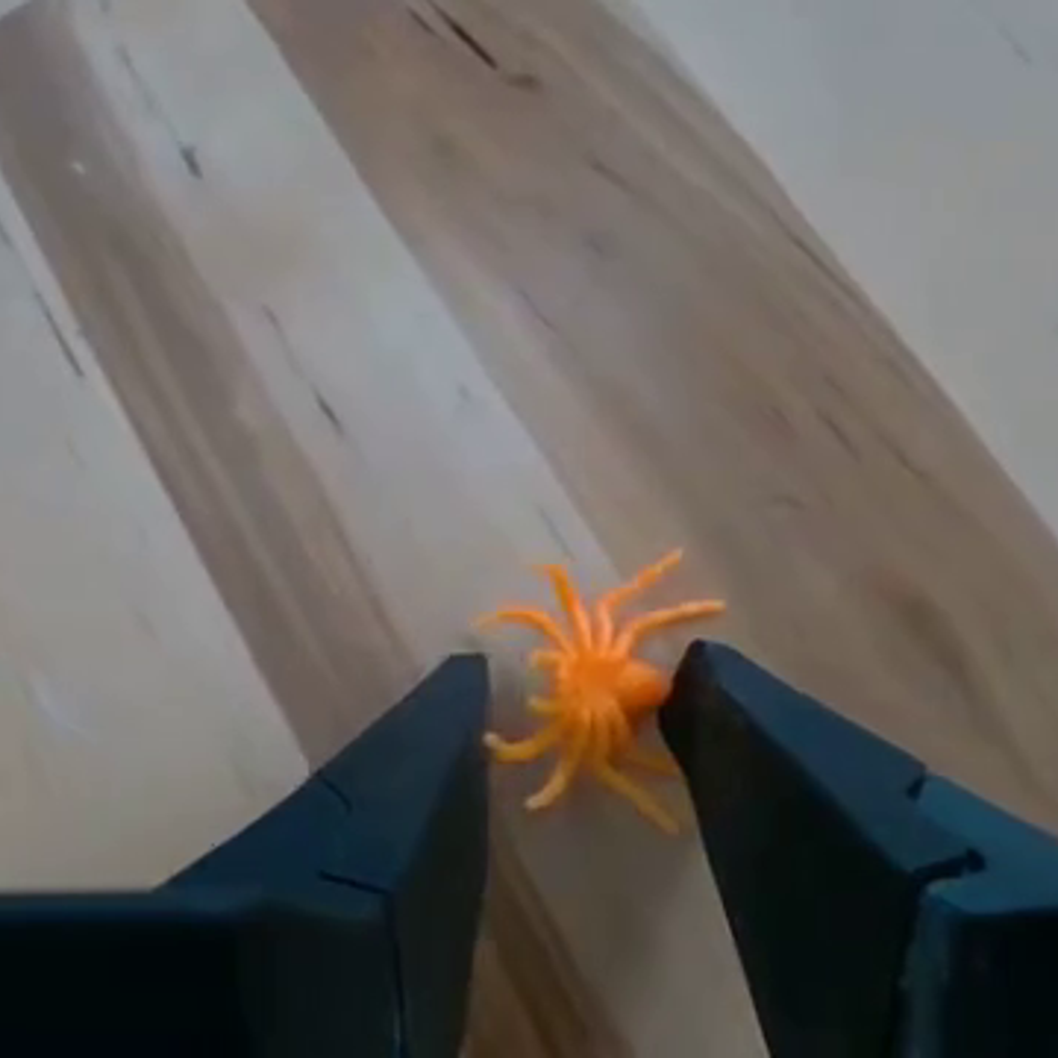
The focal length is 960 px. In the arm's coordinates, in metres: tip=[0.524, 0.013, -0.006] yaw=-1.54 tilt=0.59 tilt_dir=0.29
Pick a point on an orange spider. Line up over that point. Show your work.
Orange spider: at (586, 683)
Going straight down, the gripper lands at: (606, 690)
Offset right in the image ≈ -0.002 m
Offset up in the image ≈ 0.001 m
Image right, in the arm's axes = (cos(yaw), sin(yaw)) = (cos(-1.54), sin(-1.54)) = (0.031, -1.000)
Image up, in the arm's axes = (-sin(yaw), cos(yaw)) = (1.000, 0.031)
Move = offset right · image right + offset up · image up = -0.002 · (0.031, -1.000) + 0.001 · (1.000, 0.031) = (0.001, 0.002) m
Goal = tip + move = (0.524, 0.013) + (0.001, 0.002) = (0.525, 0.015) m
Length of the move = √(0.001² + 0.002²) = 0.002 m
Lined up before moving (within 0.02 m)? 0.002 < 0.02, so yes
